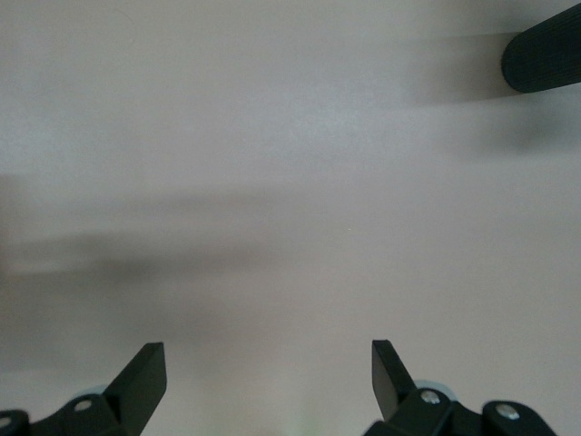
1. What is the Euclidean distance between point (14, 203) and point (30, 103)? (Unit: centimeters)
17 cm
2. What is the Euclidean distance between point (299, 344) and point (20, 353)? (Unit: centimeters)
51 cm
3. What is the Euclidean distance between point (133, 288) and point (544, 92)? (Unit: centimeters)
78 cm
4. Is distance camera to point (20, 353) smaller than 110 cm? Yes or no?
yes
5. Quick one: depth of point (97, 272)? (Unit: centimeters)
61 cm
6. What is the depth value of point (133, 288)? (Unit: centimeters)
62 cm
